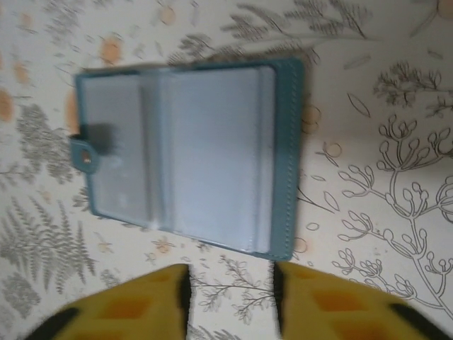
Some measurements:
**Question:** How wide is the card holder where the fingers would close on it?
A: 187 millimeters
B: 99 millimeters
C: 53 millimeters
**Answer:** B

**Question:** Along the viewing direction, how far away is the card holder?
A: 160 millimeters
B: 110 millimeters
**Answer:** A

